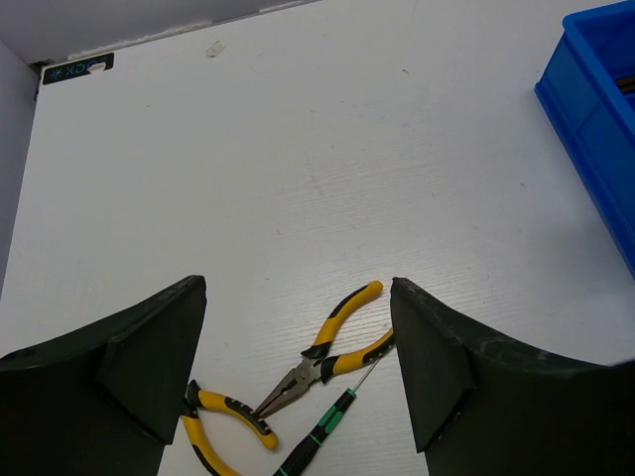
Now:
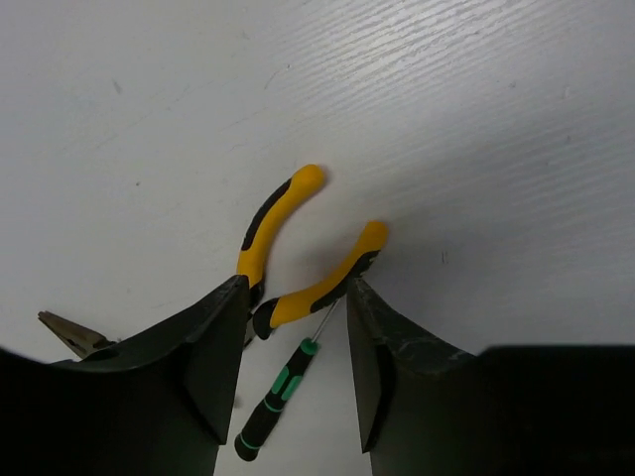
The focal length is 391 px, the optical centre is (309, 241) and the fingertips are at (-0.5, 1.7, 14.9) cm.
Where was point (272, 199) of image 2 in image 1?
[354, 293]
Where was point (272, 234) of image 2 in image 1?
[348, 314]
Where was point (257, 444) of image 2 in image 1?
[295, 474]
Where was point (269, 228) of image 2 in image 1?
[348, 309]
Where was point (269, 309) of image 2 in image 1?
[333, 360]
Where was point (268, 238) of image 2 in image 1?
[345, 316]
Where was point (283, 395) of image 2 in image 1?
[326, 427]
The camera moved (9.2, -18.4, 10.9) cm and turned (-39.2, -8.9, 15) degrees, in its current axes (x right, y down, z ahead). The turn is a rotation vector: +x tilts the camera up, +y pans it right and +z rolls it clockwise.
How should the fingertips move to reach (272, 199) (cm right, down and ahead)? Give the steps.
Match in image 1: (354, 293)
Lens distortion: small
Without the rotation = (354, 293) rotated by (39.2, 8.9, -15) degrees = (406, -28)
Parallax in y = -28 - 199 = -227 px
Pixels from centre = -28 - 241 = -269 px
Depth = (focal length × move down - pixels from centre × move ahead) / parallax = (391 × (-18.4) - (-269) × 10.9) / (-227) = (-7194.4 - (-2932.1)) / (-227) = -4262.3 / (-227) = 18.8 cm
Right of the camera = (x - centre x) × depth / focal length = (272 - 309) × 18.8 / 391 = -1.8 cm
Down from the camera = (y - centre y) × depth / focal length = (199 - 241) × 18.8 / 391 = -2.0 cm
Offset = (right, down, depth) - fingertips = (-1.8, -2.0, 18.8) - (-0.5, 1.7, 14.9) = (-1.3, -3.7, 3.9) cm
Between the fingers? no
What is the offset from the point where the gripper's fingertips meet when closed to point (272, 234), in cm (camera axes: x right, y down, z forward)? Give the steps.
Match in image 1: (348, 314)
Lens distortion: small
Without the rotation = (348, 314) rotated by (39.2, 8.9, -15) degrees = (403, 3)
Parallax in y = 3 - 234 = -231 px
Pixels from centre = 3 - 241 = -238 px
Depth = (focal length × move down - pixels from centre × move ahead) / parallax = (391 × (-18.4) - (-238) × 10.9) / (-231) = (-7194.4 - (-2594.2)) / (-231) = -4600.2 / (-231) = 19.9 cm
Right of the camera = (x - centre x) × depth / focal length = (272 - 309) × 19.9 / 391 = -1.9 cm
Down from the camera = (y - centre y) × depth / focal length = (234 - 241) × 19.9 / 391 = -0.4 cm
Offset = (right, down, depth) - fingertips = (-1.9, -0.4, 19.9) - (-0.5, 1.7, 14.9) = (-1.4, -2.1, 5.0) cm
Between the fingers? no
